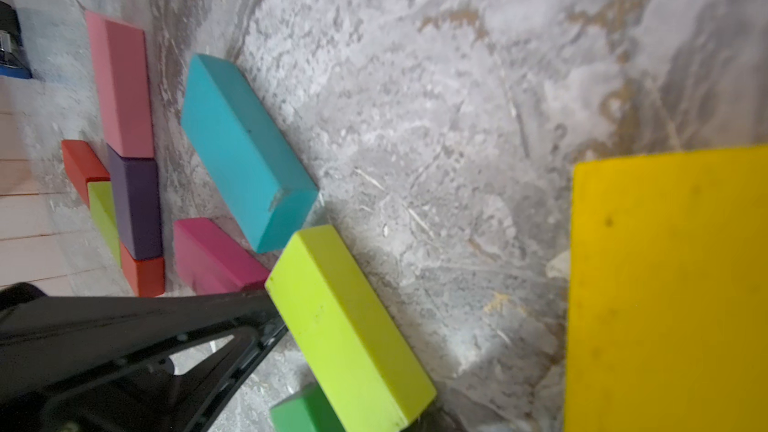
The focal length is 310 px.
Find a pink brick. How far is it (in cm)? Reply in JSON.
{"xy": [117, 40], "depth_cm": 14.7}
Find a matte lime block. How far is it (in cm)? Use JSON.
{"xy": [379, 389], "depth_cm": 8.4}
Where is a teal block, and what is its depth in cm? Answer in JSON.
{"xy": [263, 181], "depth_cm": 9.5}
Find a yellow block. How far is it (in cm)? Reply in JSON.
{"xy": [723, 244], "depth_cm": 3.9}
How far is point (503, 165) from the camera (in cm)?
6.8
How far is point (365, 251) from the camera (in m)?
0.098
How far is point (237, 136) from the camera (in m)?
0.099
